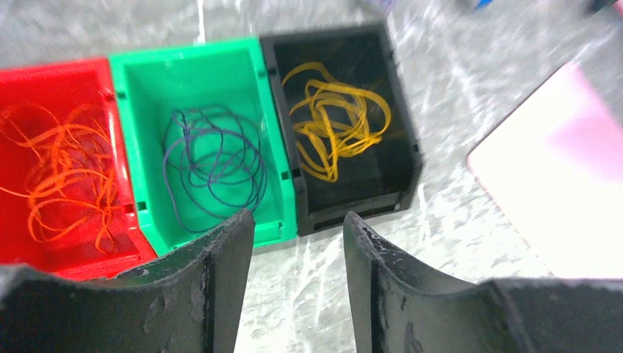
What is the current distance between the fingertips and the pink clipboard located at (546, 162) in centimetres? -> 39.8 cm
Could you work out how far sideways the hand needs to shift to line up with the black bin located at (375, 173) in centimetres? -> right by 7.7 cm
How far apart sideways are the gripper tips and the green bin located at (172, 79), and in what direction in centimetres? -> left by 11.6 cm
Work out how far the green bin located at (172, 79) is from the camera's viewpoint. (in centimetres) -> 27.4 cm
